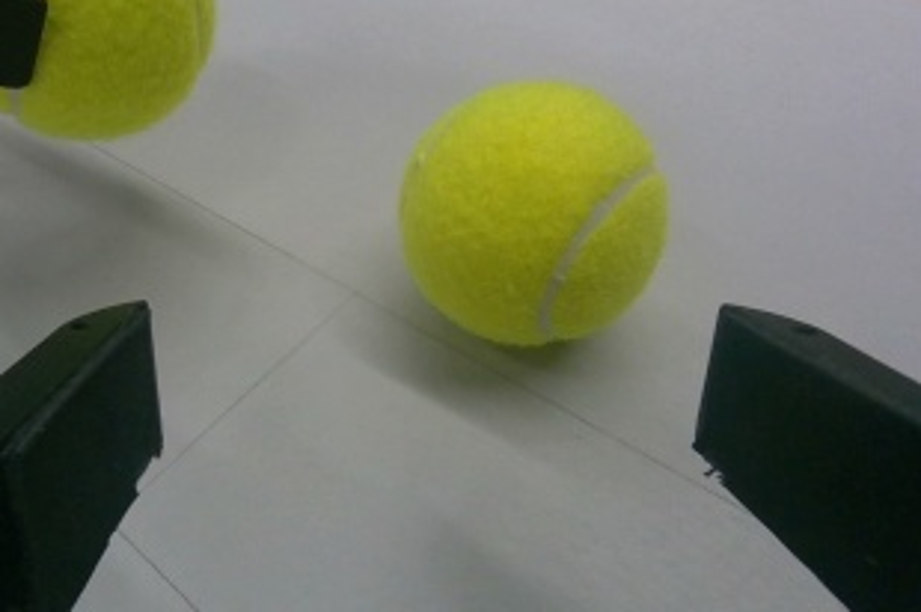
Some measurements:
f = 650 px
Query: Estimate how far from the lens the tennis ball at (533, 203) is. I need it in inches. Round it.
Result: 5 in
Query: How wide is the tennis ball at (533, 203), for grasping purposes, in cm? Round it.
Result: 6 cm
